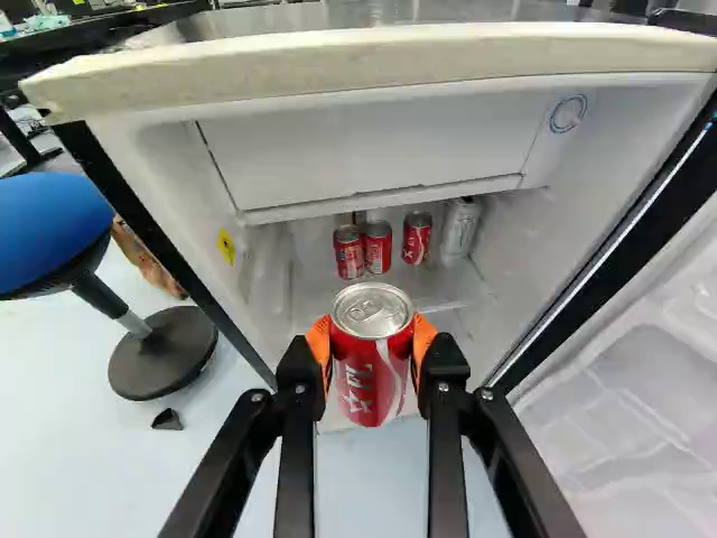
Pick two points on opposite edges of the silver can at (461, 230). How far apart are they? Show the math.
Actual size ≈ 5.9 cm
Opposite edges: (442, 226), (474, 234)
Size in pixels = √((474 - 442)² + (234 - 226)²) = 33 px
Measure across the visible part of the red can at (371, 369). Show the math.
Actual size ≈ 10.8 cm
Opposite edges: (371, 283), (371, 426)
Size in pixels = 426 - 283 = 143 px
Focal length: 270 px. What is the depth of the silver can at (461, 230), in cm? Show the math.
Depth = focal length × actual size / size in pixels = 270 × 5.9 / 33 = 48.3 cm
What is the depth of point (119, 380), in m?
0.725
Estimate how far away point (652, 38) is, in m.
0.153
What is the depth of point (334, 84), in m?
0.149
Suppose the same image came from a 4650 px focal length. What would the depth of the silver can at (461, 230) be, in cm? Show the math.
Depth = focal length × actual size / size in pixels = 4650 × 5.9 / 33 = 831.4 cm
